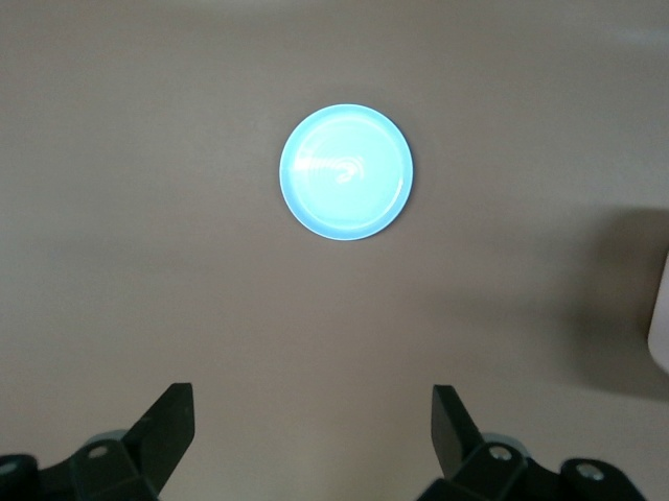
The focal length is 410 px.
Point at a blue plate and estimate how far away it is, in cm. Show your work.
Pixel: (347, 166)
Endpoints: (346, 104), (346, 239)
Apparent span = 239 - 104 = 135 px
Physical span ≈ 18.5 cm
Depth = focal length · physical span / apparent span = 410 · 18.5 / 135 = 56.2 cm
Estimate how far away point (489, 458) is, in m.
0.10
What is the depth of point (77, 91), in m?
0.63
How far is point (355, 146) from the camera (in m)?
0.56
